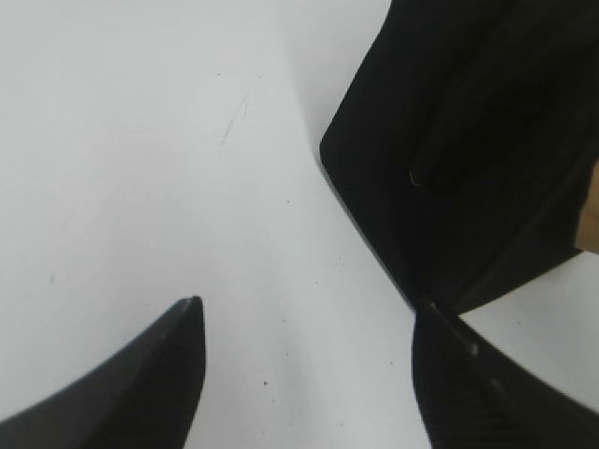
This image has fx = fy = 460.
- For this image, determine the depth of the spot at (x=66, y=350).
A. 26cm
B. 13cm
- A
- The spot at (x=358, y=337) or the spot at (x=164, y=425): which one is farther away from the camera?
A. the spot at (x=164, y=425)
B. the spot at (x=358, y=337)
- B
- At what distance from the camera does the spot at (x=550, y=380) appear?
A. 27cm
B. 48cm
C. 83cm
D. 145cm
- A
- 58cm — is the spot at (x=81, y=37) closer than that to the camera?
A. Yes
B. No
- A
